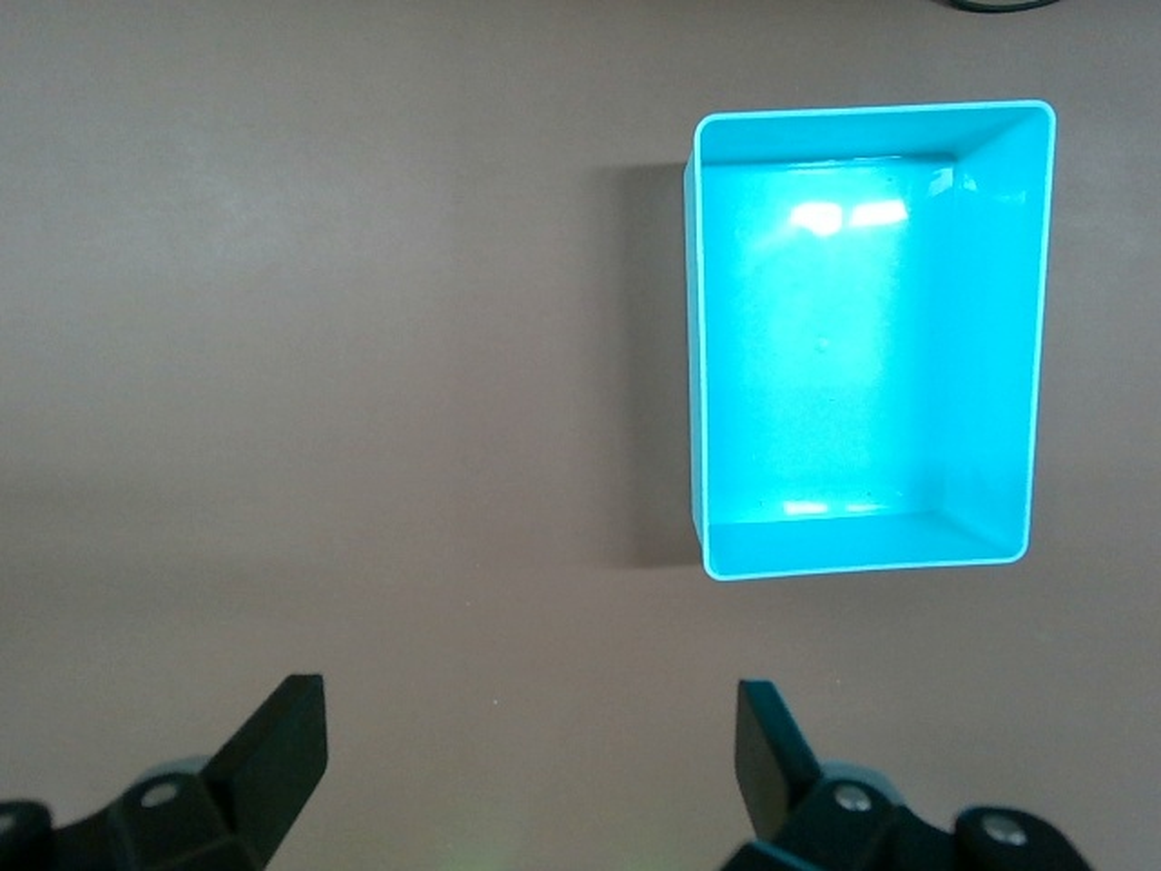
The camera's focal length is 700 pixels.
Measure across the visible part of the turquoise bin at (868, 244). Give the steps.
True size ≈ 32.7 cm
Edge pixels: (869, 108), (879, 569)
Apparent size = √((879 - 869)² + (569 - 108)²) = 461 px
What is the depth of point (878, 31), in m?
0.549
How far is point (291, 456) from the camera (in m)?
0.594
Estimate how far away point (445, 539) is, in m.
0.610
